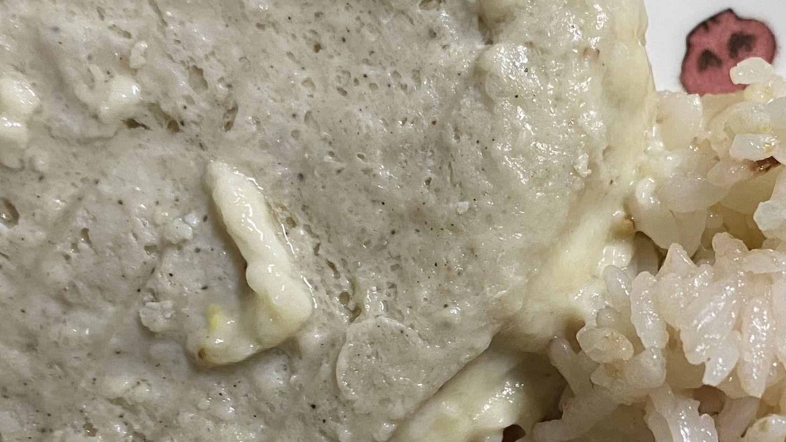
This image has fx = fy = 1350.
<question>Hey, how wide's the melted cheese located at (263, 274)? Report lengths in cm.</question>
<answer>0.9 cm.</answer>
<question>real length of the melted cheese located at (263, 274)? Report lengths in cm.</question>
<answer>1.7 cm.</answer>
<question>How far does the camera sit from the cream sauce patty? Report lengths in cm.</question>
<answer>13.1 cm.</answer>
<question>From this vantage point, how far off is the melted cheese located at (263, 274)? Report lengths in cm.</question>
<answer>12.8 cm.</answer>
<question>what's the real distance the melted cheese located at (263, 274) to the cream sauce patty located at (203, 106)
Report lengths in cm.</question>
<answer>1.8 cm.</answer>
